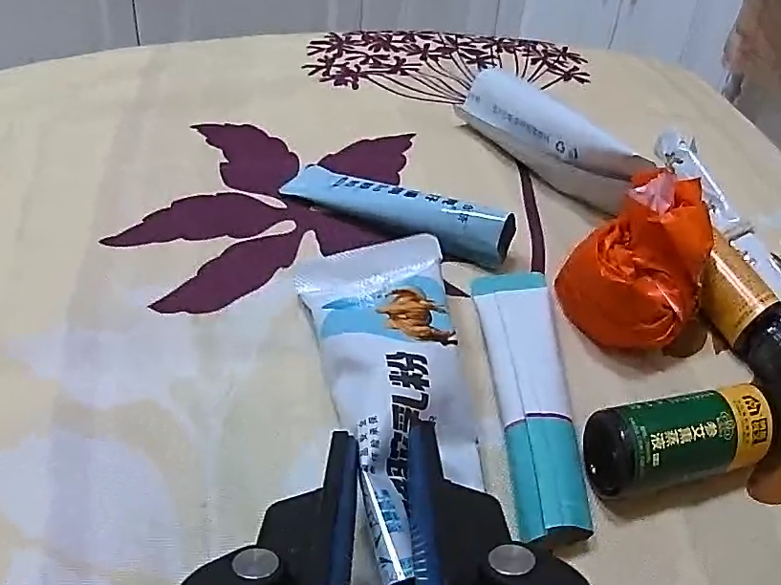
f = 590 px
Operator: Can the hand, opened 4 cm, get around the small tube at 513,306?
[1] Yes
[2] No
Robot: 1
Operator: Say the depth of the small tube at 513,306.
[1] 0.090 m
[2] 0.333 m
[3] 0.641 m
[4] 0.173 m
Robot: 4
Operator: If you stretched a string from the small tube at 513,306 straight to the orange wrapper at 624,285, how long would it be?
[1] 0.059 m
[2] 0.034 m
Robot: 2
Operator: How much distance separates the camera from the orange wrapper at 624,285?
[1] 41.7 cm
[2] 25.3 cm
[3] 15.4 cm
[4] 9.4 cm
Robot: 3
